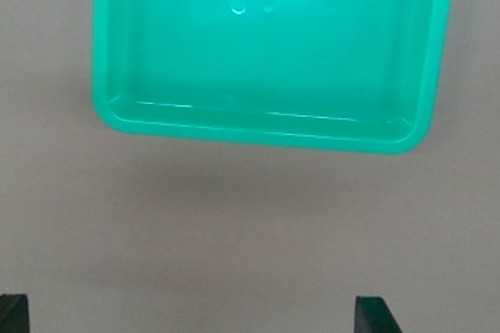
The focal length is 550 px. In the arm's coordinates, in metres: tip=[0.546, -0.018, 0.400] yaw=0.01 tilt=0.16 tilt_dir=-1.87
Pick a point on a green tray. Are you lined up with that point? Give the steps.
Green tray: at (272, 2)
Where the gripper would land: (237, 64)
Error right in the picture ≈ 0.036 m
Error up in the picture ≈ 0.062 m
Picture right, in the arm's axes = (cos(yaw), sin(yaw)) = (cos(0.01), sin(0.01)) = (1.000, 0.010)
Picture up, in the arm's axes = (-sin(yaw), cos(yaw)) = (-0.010, 1.000)
Move = error right × picture right + error up × picture up = 0.036 × (1.000, 0.010) + 0.062 × (-0.010, 1.000) = (0.035, 0.062) m
Target = tip + move = (0.546, -0.018) + (0.035, 0.062) = (0.581, 0.044) m
Length of the move = √(0.035² + 0.062²) = 0.071 m
Lined up (within 0.02 m)? 0.071 ≥ 0.02, so no
